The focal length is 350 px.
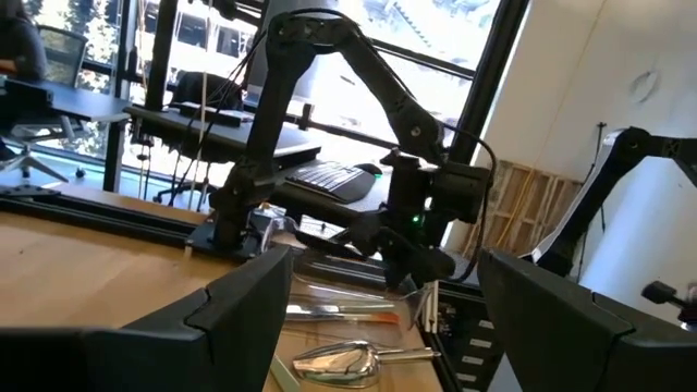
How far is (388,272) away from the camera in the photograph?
0.57 m

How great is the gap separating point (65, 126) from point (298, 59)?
6.970 feet

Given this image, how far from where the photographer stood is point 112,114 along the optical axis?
1799 mm

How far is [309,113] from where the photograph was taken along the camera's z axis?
335.4cm

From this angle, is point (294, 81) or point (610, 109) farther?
point (610, 109)

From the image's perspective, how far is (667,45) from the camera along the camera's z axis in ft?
8.38

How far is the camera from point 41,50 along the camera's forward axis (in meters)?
2.19

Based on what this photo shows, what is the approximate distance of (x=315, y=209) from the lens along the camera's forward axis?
0.90 meters

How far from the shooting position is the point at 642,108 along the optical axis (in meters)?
2.68

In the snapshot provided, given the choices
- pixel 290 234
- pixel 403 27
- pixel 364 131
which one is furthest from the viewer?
pixel 364 131

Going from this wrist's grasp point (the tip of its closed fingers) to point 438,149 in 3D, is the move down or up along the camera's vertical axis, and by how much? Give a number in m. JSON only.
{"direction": "up", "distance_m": 0.087}

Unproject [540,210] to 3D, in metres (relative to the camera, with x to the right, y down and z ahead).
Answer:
(1.790, 0.107, 3.322)

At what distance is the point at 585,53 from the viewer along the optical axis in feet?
8.63

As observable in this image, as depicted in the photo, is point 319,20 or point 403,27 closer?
point 319,20

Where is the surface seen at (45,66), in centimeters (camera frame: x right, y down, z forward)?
(-195.9, -84.7, 222.8)

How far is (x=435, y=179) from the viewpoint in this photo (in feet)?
1.62

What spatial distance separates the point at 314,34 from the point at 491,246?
336.4 centimetres

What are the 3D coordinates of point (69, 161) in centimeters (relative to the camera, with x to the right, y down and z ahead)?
(-239.7, -32.0, 295.5)

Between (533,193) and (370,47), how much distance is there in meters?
3.22

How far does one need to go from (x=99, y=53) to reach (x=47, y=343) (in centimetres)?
379.2

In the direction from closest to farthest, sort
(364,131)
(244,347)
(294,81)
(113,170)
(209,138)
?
(244,347)
(294,81)
(209,138)
(113,170)
(364,131)

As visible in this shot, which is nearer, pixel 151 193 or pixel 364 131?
pixel 151 193

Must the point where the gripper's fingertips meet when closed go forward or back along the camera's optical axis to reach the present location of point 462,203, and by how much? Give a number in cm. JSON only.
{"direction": "forward", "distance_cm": 38.0}

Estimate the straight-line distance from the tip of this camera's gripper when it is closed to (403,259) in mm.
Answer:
428

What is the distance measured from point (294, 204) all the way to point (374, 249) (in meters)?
0.43

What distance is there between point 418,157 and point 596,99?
9.777ft

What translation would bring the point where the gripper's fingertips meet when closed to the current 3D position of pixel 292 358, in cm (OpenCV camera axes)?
(-8.6, 18.4, 33.9)
